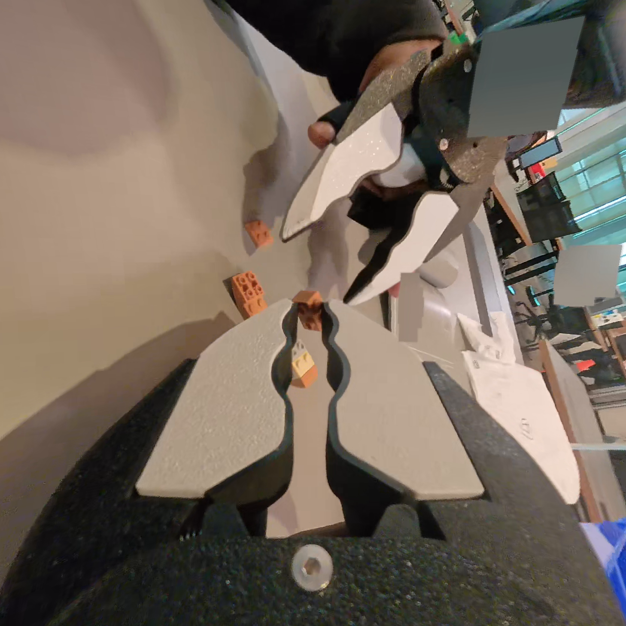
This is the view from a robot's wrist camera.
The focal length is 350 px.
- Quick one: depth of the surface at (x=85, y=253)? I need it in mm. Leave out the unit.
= 147
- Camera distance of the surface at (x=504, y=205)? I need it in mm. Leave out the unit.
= 2395
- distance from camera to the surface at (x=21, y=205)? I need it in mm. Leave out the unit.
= 136
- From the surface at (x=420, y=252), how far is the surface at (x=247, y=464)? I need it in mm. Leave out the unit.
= 185
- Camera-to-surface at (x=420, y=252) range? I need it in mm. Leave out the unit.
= 219
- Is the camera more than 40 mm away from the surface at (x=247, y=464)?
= Yes
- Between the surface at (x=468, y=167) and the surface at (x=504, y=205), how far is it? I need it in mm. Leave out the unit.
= 2574
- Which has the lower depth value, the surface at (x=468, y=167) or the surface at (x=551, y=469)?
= surface at (x=468, y=167)
